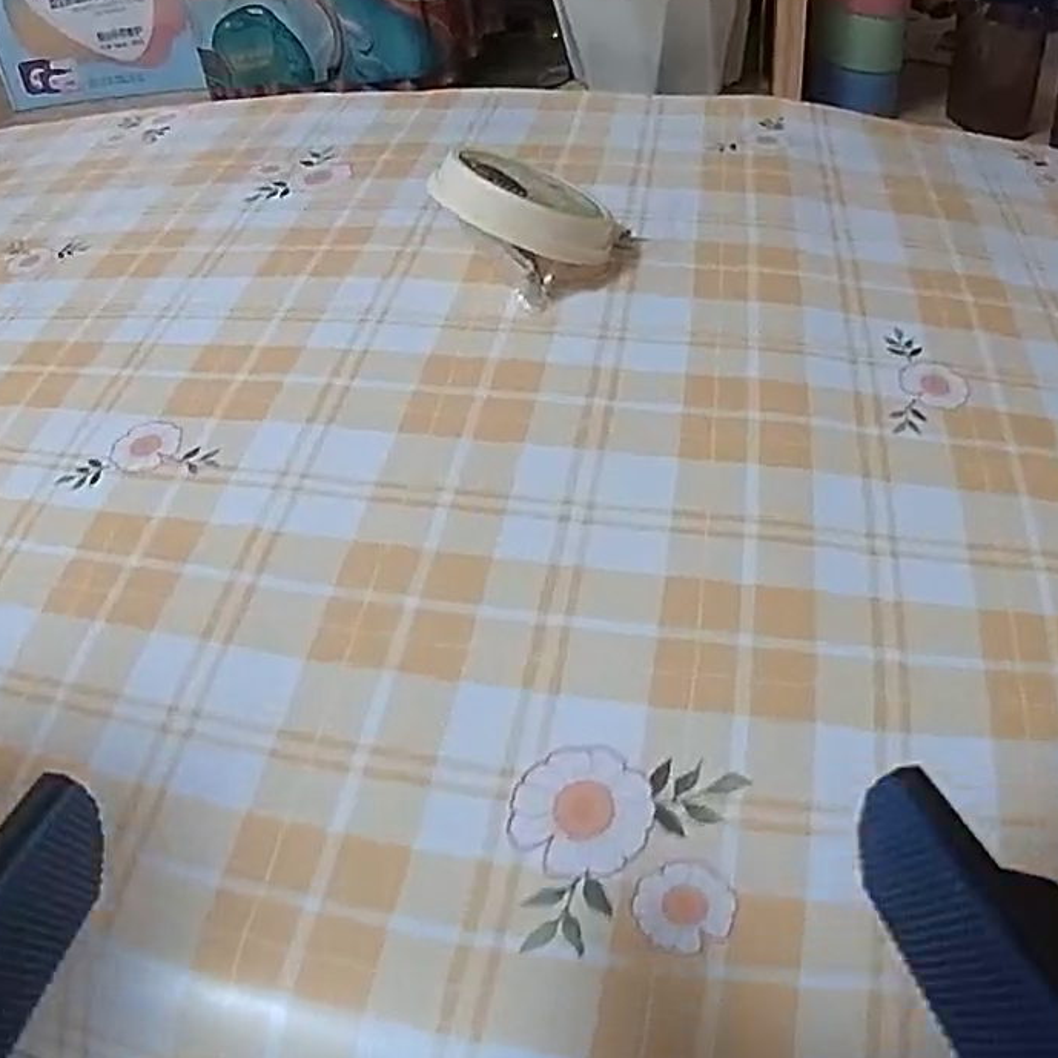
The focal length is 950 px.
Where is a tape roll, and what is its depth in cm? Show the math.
Location: (513, 203)
Endpoints: (440, 167), (613, 250)
Size in the image = sqrt((613 - 440)**2 + (250 - 167)**2) = 192 px
True size ~ 8.4 cm
Distance = focal length * true size / size in the image = 950 * 8.4 / 192 = 41.6 cm
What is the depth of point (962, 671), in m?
0.263
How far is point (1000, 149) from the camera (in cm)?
50.6
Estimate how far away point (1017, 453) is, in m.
0.323
